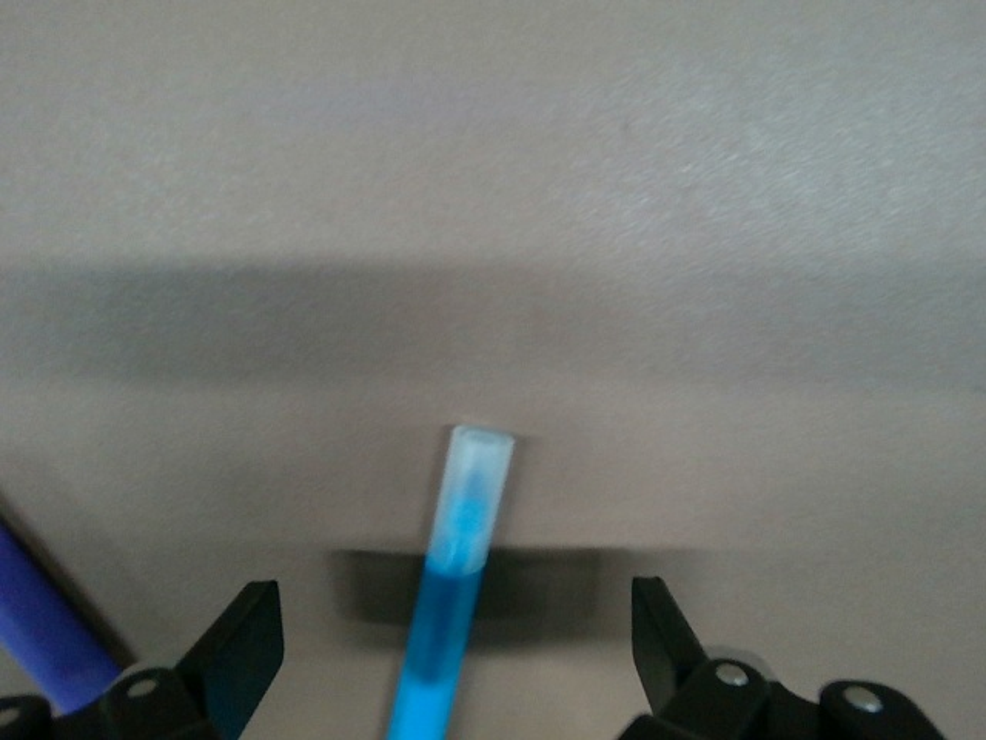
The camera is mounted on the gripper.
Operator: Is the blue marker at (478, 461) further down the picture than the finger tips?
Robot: No
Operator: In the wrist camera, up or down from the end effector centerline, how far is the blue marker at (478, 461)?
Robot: Up 3.9cm
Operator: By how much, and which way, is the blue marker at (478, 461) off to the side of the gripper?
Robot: Right 0.6cm
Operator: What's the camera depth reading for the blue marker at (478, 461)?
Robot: 14.9cm
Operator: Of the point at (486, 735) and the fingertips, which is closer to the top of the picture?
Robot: The fingertips
